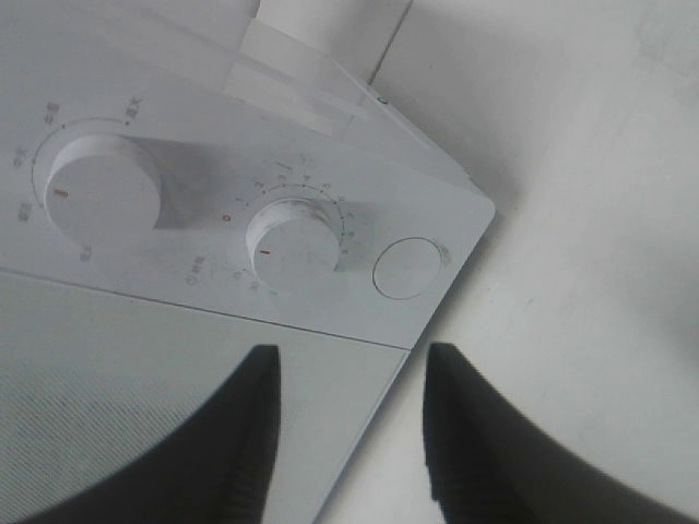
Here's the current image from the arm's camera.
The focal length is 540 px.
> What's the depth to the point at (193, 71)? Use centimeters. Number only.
20.7
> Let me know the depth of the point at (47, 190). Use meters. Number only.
0.183
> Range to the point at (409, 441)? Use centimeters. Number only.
30.5
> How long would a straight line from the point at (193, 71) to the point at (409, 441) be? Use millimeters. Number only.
221
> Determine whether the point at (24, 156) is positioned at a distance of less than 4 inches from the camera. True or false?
False.
